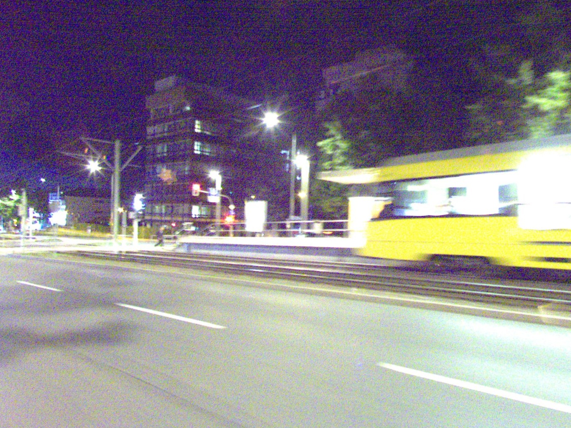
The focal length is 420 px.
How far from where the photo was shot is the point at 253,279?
12275 mm

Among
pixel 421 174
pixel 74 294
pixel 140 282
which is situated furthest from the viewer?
pixel 421 174

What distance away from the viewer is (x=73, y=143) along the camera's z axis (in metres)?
27.3

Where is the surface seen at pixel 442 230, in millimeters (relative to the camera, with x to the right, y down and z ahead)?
(4610, 481, 11940)

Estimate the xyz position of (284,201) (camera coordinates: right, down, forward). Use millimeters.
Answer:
(-90, -1518, 53391)

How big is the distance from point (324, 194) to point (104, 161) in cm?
2269

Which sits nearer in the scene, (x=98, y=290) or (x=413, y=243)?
(x=98, y=290)

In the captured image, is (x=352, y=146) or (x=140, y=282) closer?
(x=140, y=282)

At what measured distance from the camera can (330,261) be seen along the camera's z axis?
766 inches

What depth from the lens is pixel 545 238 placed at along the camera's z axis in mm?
9981

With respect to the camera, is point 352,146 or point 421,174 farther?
point 352,146

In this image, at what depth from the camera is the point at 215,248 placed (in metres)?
26.3

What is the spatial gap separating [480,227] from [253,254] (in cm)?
1441

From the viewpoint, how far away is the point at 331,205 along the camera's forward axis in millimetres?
42374

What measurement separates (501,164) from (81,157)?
24.0 m

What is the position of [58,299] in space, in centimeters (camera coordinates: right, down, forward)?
(-485, 179, 914)

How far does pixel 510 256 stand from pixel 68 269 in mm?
14720

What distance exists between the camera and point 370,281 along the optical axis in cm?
1186

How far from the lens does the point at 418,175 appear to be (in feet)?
41.3

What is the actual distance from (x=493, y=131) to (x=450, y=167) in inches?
607

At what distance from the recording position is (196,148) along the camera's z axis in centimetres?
7629

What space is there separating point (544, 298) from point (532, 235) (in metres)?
2.15

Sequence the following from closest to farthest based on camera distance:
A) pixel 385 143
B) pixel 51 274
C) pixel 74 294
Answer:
pixel 74 294, pixel 51 274, pixel 385 143
